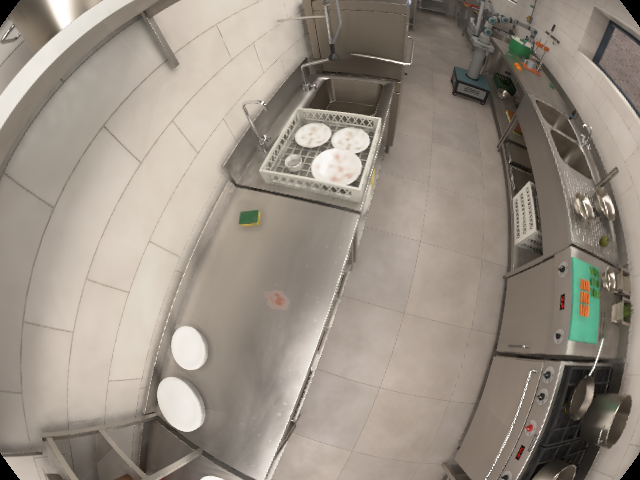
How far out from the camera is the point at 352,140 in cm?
112.5

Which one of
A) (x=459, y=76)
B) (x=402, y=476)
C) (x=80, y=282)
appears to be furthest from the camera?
(x=459, y=76)

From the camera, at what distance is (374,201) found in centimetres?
198.1

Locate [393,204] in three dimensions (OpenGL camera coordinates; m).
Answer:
(0.644, 0.311, -1.946)

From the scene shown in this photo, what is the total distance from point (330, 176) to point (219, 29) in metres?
0.876

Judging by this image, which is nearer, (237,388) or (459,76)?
(237,388)

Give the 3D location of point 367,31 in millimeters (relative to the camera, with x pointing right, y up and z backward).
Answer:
(308, 1350, -1047)

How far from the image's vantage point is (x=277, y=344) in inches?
32.71

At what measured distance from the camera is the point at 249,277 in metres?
0.948

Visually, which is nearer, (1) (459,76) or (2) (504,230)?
(2) (504,230)

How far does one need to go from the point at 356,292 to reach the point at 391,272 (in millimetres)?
316

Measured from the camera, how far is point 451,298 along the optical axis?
1.586 meters

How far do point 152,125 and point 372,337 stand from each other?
5.842ft

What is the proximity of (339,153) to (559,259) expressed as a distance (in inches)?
56.57

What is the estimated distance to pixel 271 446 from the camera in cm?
66.5

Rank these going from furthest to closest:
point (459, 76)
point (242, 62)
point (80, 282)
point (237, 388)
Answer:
point (459, 76) > point (242, 62) > point (237, 388) > point (80, 282)

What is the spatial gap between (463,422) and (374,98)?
262.6 cm

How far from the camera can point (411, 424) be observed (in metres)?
1.269

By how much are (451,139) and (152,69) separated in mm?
2689

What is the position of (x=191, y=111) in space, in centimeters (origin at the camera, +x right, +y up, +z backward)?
(-51.0, 51.0, -72.2)

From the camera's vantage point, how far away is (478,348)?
4.583 ft

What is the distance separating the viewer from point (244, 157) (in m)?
1.131

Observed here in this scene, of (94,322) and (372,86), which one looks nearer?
(94,322)
